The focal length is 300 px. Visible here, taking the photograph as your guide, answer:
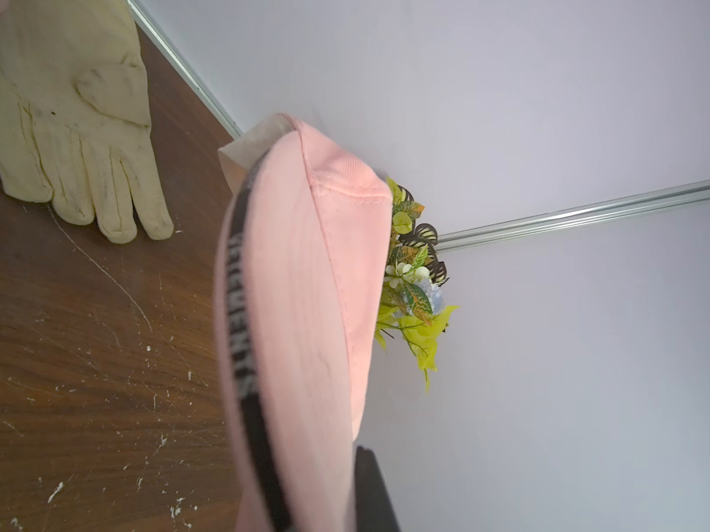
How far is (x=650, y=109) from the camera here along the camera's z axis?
1.512 ft

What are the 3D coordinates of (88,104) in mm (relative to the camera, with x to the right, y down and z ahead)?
(-248, -140, 273)

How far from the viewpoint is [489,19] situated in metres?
0.38

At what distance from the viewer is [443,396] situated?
23.60 inches

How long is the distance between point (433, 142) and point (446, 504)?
58.7 cm

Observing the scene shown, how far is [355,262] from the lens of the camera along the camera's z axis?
136mm

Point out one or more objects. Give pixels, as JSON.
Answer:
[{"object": "pink cap", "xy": [314, 300]}]

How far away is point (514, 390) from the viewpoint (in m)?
0.56

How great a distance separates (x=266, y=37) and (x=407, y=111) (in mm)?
210

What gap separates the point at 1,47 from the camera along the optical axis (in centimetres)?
22.2

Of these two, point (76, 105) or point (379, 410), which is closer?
point (76, 105)

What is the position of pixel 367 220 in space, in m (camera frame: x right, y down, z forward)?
(0.006, -0.020, 0.147)

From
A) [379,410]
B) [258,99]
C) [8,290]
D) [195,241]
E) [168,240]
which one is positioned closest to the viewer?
[8,290]

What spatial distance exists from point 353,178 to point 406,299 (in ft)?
0.90

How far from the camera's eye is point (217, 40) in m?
0.39

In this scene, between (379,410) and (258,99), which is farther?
(379,410)

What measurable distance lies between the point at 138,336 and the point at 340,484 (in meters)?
0.31

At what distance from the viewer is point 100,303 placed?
256 mm
